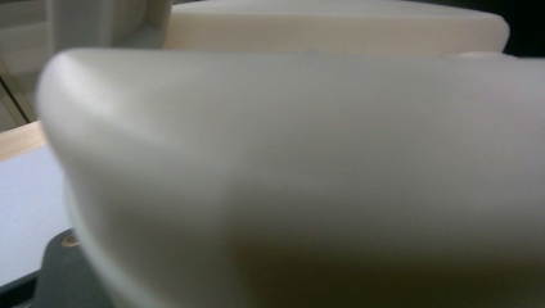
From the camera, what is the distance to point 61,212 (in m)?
0.165

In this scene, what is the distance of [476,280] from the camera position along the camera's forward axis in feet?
0.188

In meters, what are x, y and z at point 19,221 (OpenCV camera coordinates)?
(-0.146, 0.039, 0.159)

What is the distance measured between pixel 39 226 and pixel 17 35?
122.3cm

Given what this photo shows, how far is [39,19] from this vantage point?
39.76 inches

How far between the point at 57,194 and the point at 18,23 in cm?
119.8

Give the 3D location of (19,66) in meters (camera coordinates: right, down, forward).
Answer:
(-0.931, -0.325, 1.020)

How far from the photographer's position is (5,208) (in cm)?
16.8

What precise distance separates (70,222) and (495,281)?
0.192 metres

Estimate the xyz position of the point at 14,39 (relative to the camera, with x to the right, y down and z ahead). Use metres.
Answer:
(-0.912, -0.408, 0.982)

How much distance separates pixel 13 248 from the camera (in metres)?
0.146

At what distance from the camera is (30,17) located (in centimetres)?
98.9

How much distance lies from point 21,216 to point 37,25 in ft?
4.003

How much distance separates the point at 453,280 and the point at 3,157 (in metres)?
0.336

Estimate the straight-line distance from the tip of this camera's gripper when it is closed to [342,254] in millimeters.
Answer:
59

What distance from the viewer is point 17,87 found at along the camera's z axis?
103.9cm

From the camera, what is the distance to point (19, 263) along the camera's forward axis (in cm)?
13.9

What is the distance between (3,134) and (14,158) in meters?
0.103

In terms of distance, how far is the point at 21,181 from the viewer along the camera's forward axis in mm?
186
